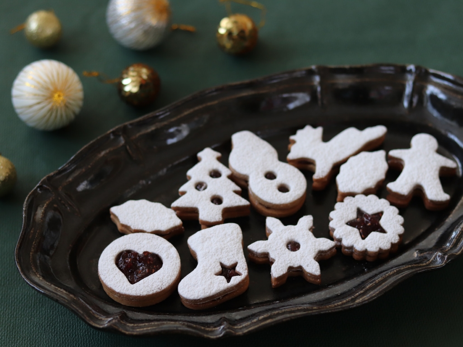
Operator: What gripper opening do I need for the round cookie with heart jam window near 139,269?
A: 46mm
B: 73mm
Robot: A: 46mm
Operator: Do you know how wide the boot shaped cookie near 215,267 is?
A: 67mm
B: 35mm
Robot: B: 35mm
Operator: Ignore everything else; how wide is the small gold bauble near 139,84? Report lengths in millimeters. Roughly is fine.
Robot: 28mm
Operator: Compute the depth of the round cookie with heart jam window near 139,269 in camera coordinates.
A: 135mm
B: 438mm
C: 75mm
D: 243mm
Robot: B: 438mm
